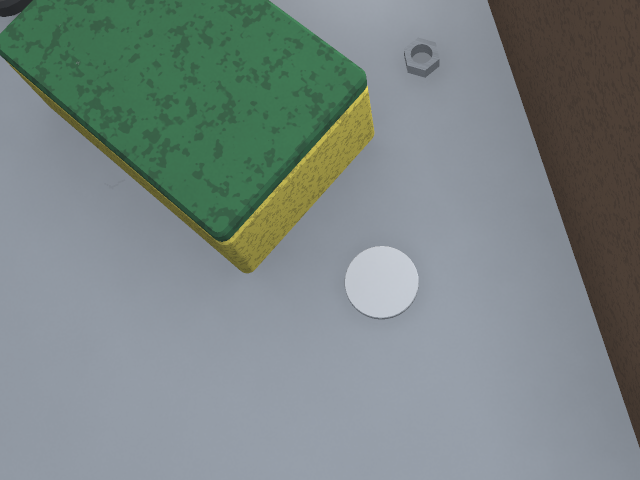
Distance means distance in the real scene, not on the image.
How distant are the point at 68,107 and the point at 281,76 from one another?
0.187ft

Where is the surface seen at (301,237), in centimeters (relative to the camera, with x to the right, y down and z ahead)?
(-0.5, -0.1, 25.9)

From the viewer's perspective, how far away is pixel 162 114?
9.11 inches

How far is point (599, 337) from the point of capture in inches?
9.50

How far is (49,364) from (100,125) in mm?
73

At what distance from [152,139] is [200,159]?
14 millimetres

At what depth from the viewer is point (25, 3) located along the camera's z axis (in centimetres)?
28.8

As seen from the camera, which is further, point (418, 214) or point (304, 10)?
point (304, 10)

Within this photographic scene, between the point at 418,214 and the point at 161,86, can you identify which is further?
the point at 418,214

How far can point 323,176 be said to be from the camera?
0.821 feet

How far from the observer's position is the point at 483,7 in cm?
27.3

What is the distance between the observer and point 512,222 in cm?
25.3

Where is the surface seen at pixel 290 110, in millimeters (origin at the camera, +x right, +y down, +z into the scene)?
(-7, -33, 227)

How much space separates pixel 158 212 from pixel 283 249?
0.040 m

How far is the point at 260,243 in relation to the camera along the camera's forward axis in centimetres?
24.5

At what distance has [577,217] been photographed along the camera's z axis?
233 mm

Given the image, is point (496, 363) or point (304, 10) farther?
point (304, 10)
